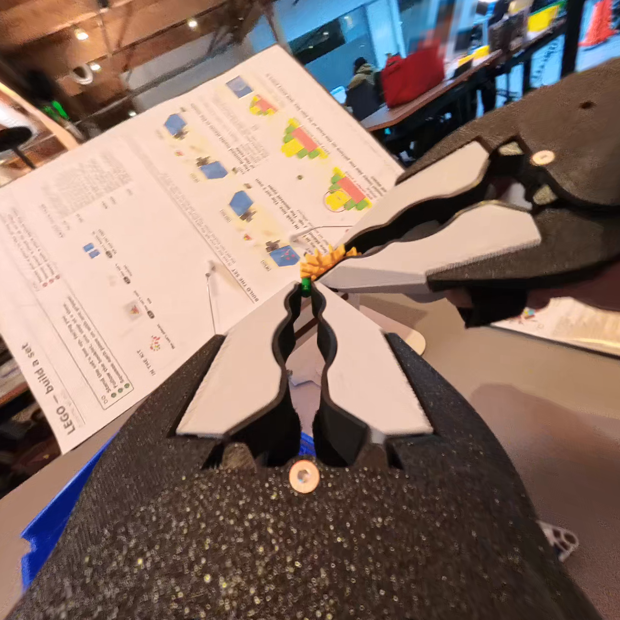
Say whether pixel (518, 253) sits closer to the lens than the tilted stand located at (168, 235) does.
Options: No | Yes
Yes
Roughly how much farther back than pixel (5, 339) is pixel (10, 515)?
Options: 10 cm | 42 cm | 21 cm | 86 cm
21 cm
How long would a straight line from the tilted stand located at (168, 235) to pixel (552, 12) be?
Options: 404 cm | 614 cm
404 cm
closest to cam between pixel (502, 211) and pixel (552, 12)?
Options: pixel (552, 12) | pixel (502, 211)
pixel (502, 211)
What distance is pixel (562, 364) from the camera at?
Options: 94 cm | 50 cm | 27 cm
27 cm
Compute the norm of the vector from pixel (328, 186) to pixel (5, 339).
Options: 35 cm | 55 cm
35 cm
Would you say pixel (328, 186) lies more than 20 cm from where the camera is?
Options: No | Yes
Yes
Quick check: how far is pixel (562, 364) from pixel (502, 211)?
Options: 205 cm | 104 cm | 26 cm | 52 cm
26 cm
